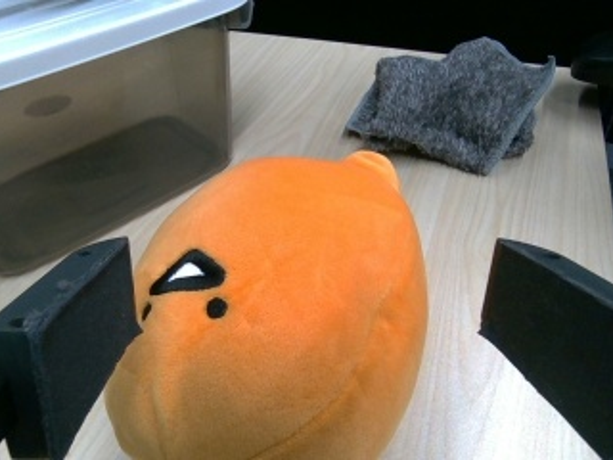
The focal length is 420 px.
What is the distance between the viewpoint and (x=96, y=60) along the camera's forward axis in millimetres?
209

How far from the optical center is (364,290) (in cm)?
12.6

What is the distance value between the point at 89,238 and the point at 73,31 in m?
0.14

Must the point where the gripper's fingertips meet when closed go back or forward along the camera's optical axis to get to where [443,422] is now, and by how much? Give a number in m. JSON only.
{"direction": "forward", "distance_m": 0.081}

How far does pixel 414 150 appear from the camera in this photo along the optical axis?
0.35m

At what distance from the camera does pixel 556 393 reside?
0.09m

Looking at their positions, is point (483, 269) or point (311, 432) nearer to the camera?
point (311, 432)

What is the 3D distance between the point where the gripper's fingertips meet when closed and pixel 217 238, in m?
0.03

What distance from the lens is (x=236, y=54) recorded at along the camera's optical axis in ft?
1.63

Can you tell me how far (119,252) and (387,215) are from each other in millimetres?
84

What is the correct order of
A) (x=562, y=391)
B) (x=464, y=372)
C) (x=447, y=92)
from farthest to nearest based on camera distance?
(x=447, y=92), (x=464, y=372), (x=562, y=391)

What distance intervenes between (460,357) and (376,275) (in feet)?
0.38

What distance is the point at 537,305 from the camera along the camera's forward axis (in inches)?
3.49

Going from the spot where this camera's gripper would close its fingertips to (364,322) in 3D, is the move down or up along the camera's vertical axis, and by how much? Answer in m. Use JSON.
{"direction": "down", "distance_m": 0.019}

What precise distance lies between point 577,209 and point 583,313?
258 mm

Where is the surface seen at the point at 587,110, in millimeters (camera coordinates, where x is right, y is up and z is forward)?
(247, 106, 387)

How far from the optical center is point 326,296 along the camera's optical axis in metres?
0.12

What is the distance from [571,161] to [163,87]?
304 millimetres

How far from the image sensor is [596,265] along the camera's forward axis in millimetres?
261

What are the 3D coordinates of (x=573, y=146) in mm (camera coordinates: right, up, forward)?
(212, 67, 349)

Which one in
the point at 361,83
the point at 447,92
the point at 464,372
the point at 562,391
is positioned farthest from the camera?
the point at 361,83

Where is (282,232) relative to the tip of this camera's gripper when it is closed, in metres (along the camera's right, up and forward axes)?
(-0.008, 0.007, 0.014)

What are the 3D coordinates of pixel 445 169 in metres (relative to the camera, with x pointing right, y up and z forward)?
(0.106, 0.046, 0.329)

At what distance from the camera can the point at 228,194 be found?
0.438ft

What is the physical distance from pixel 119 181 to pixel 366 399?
0.22m

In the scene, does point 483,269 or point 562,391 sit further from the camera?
point 483,269

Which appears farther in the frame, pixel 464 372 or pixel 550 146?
pixel 550 146
